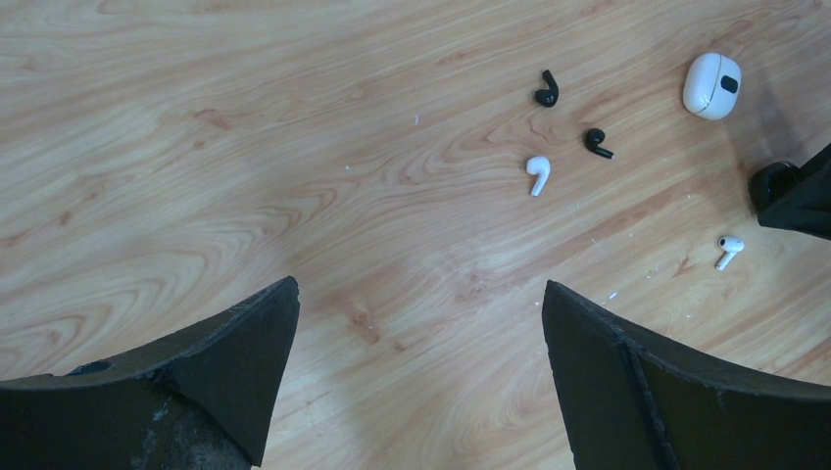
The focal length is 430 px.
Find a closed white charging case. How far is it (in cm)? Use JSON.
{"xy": [711, 85], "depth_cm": 35.2}
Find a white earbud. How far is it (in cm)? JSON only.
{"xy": [540, 165], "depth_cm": 33.3}
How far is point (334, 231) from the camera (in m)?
0.312
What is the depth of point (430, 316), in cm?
32.7
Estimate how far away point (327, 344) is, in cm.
31.1
